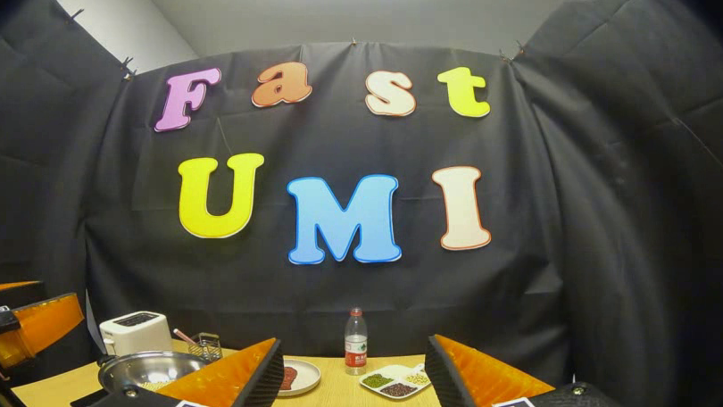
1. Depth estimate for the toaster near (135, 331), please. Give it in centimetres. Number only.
47.2
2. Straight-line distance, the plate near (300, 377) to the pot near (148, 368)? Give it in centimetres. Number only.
39.2
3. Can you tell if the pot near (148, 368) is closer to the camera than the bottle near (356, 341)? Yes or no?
yes
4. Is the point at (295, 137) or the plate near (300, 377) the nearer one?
plate near (300, 377)
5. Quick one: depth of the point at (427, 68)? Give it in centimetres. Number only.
104.8
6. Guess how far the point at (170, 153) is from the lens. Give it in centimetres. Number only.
89.6
